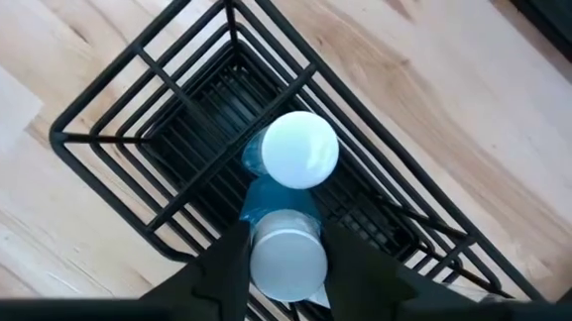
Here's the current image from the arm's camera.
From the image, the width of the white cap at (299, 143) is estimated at 2.2 cm.
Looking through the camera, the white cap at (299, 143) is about 9.2 cm away.
